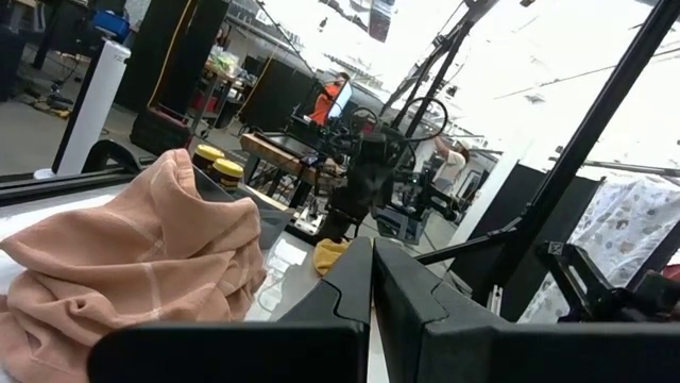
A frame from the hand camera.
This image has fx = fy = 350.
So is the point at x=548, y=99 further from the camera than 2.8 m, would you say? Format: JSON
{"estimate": true}
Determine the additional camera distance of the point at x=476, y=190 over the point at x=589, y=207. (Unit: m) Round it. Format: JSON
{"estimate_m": 1.3}
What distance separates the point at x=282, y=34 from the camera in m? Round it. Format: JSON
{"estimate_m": 4.7}
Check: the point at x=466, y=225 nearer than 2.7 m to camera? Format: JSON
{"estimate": false}
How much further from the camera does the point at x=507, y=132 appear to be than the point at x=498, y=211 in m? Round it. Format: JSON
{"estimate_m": 1.1}
